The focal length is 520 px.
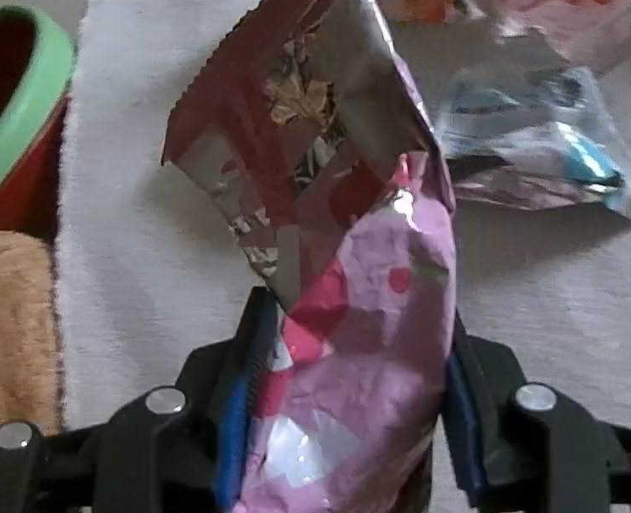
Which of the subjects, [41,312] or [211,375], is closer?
[211,375]

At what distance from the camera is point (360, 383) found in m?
0.092

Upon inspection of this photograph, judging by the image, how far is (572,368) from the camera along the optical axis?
0.169m

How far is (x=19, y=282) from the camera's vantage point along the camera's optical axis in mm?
226

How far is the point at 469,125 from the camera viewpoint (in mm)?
182

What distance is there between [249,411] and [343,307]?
0.026 m

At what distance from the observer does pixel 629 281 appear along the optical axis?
0.172 m

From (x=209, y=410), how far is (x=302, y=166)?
0.061 m

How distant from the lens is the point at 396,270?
0.094 meters

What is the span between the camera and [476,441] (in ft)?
0.242

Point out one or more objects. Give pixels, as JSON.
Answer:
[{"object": "clear bag", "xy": [541, 139]}]

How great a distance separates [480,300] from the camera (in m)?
0.188

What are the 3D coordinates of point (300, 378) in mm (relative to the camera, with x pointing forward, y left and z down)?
(94, 3, 23)

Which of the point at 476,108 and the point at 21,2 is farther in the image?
the point at 21,2

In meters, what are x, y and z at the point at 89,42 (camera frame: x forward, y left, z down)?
(0.315, 0.160, -0.141)

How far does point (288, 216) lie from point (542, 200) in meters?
0.100

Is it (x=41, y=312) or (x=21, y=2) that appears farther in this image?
(x=21, y=2)

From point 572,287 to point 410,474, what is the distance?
11.8 centimetres
